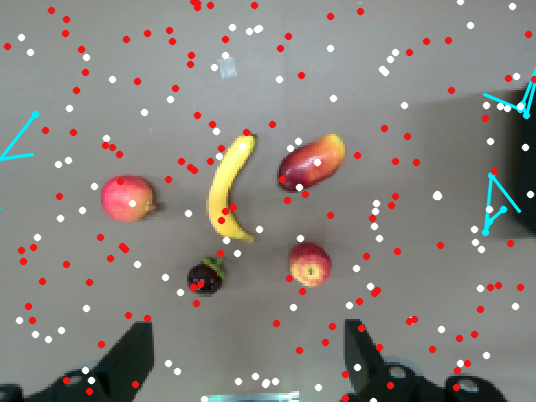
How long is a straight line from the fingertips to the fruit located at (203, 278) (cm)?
~41.0 cm.
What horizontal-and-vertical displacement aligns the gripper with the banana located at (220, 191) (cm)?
Left: 7.3 cm; up: 5.1 cm.
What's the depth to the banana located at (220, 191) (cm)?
~53.9 cm.
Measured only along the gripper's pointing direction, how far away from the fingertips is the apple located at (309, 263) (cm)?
~37.1 cm.
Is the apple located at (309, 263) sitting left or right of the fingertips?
Right.
